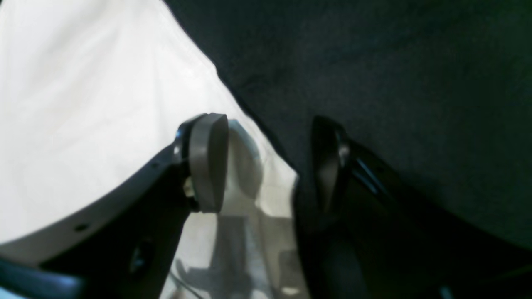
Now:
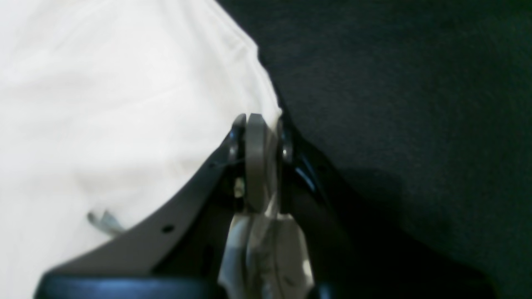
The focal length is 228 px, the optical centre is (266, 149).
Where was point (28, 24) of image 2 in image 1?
[67, 64]
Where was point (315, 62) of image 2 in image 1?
[295, 85]
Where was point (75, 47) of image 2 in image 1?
[103, 81]
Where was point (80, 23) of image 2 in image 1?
[106, 62]
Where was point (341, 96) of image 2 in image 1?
[318, 113]
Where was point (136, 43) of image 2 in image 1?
[150, 76]
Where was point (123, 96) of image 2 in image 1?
[140, 120]
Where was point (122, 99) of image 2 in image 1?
[140, 123]
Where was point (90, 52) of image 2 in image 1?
[115, 84]
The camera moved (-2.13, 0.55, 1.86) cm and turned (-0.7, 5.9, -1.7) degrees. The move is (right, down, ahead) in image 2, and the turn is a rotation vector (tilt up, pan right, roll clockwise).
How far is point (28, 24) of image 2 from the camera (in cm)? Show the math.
Match in image 1: (67, 64)
Lens distortion: too large to triangulate
Estimated depth ≈ 14.4 cm
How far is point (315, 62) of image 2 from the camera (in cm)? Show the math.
Match in image 1: (295, 85)
Lens distortion: small
Without the rotation = (295, 85) rotated by (0.7, -5.9, 1.7) degrees = (273, 83)
Parallax in x = 273 - 315 = -42 px
Pixels from centre = 273 - 266 = 7 px
Depth = (focal length * move right - pixels from centre * move ahead) / parallax = (228 * (-2.13) - 7 * 1.86) / (-42) = (-485.64 - 13.02) / (-42) = -498.66 / (-42) = 11.9 cm
